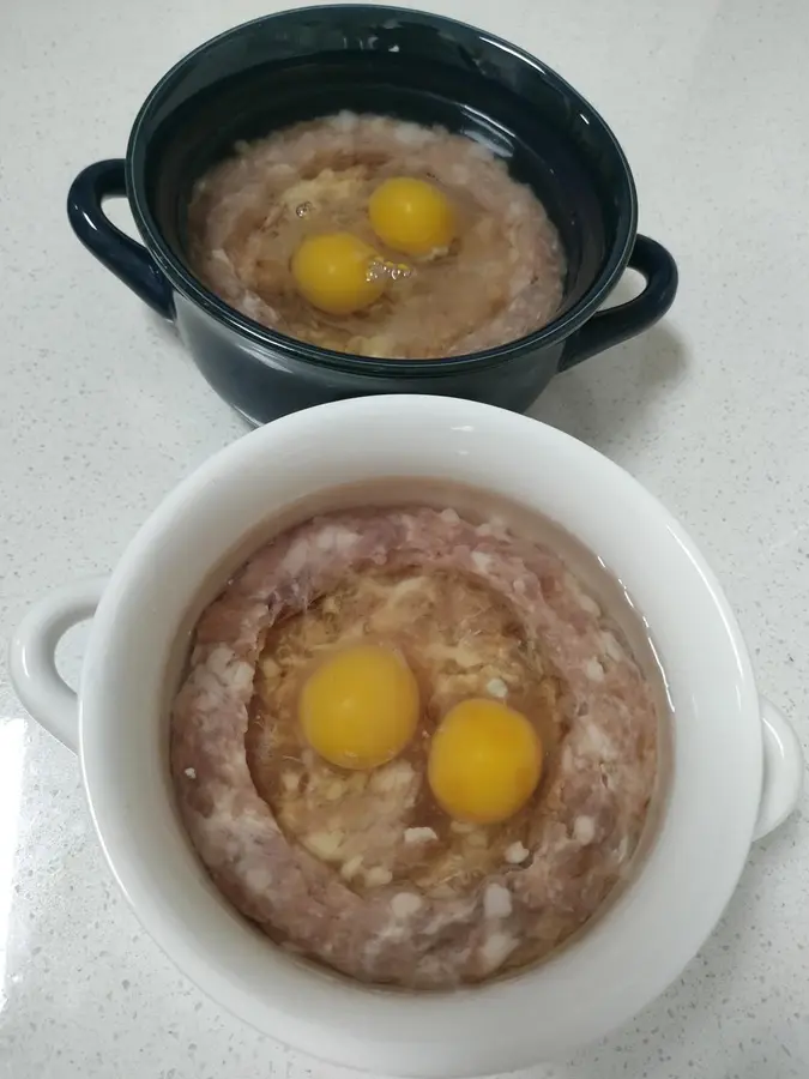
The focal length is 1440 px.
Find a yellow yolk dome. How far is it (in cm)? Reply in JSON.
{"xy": [360, 706], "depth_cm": 40.6}
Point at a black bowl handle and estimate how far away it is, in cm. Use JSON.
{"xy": [114, 237], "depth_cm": 44.2}
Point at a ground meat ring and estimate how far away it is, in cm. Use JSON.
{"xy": [571, 799], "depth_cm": 40.1}
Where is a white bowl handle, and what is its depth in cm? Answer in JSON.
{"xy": [43, 657], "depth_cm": 36.8}
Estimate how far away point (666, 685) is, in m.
0.400
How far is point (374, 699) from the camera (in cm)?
40.8
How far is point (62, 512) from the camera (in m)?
0.478
